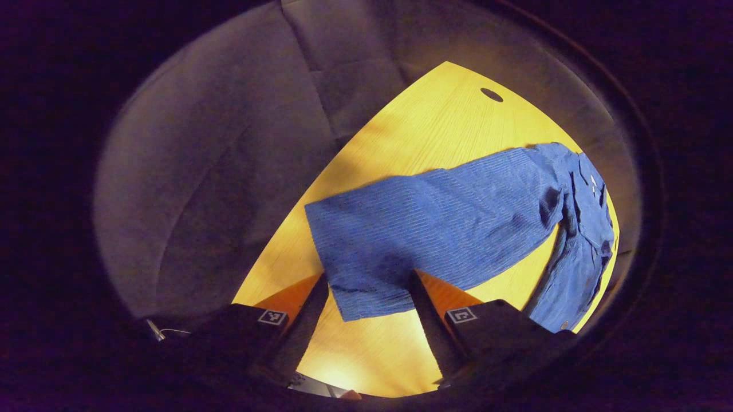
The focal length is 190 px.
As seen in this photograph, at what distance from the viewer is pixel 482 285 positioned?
0.163 metres

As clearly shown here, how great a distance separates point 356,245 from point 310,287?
2.86 inches

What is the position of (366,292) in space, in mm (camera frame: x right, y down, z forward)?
(0, 91, 165)

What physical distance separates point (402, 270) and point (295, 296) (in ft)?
0.348

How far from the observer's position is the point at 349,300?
16.3 cm

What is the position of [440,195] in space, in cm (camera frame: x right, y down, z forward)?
(8.4, -1.9, 19.6)

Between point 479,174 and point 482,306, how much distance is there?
0.187 meters

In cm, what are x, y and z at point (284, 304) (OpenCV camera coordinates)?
(-5.3, 6.9, 9.5)

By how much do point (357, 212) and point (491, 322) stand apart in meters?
0.168

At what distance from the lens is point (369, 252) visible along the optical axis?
0.596 ft

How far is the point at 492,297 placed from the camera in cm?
15.9

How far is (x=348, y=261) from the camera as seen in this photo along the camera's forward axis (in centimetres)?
18.0

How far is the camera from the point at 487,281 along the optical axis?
16.2cm

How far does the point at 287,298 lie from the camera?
0.343 feet

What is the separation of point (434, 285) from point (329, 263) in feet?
0.352

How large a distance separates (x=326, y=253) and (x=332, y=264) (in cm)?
1.5

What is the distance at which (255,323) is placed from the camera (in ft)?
0.204

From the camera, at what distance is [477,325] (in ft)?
0.194
